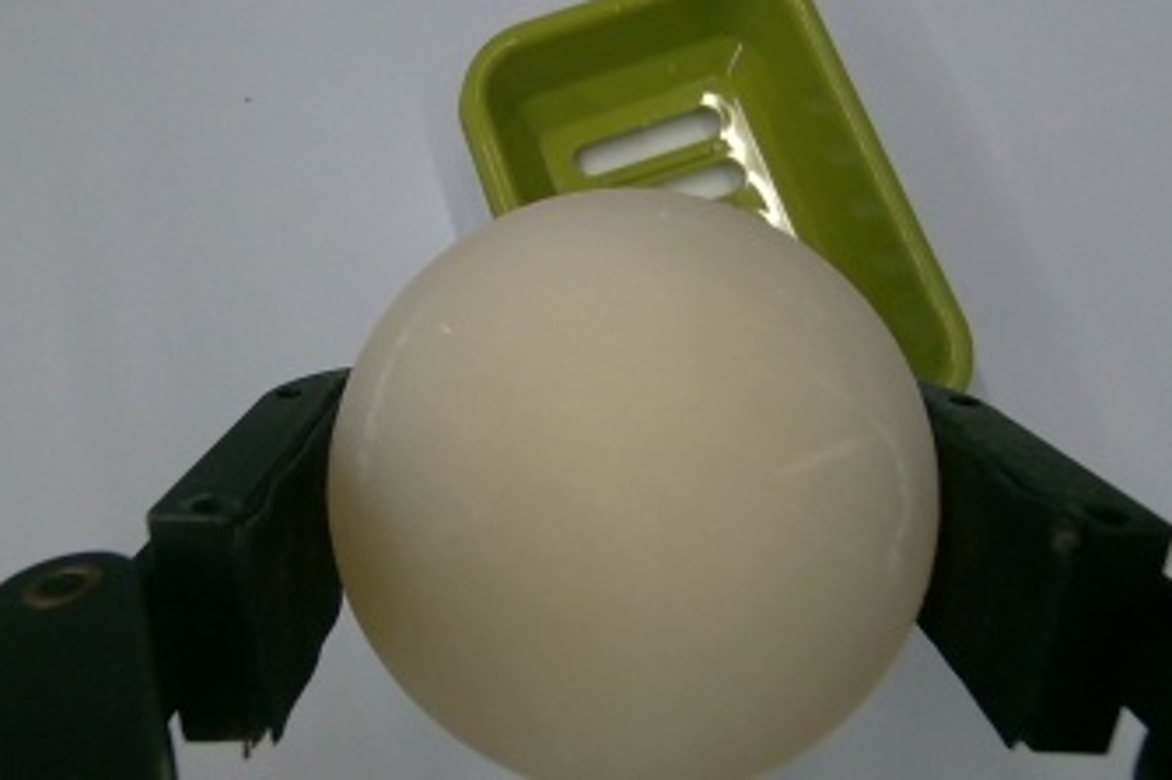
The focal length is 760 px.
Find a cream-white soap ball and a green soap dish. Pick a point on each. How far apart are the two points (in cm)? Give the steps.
Cream-white soap ball: at (634, 463), depth ≈ 7.1 cm
Green soap dish: at (669, 89), depth ≈ 21.4 cm
Difference in the image plane ≈ 9.1 cm
Depth difference = 21.4 - 7.1 = 14.3 cm
Total distance = √(difference in the image plane² + depth difference²) = √(9.1² + 14.3²) = 16.9 cm
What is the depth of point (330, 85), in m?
0.235
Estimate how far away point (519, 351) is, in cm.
7.4
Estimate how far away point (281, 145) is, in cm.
23.2
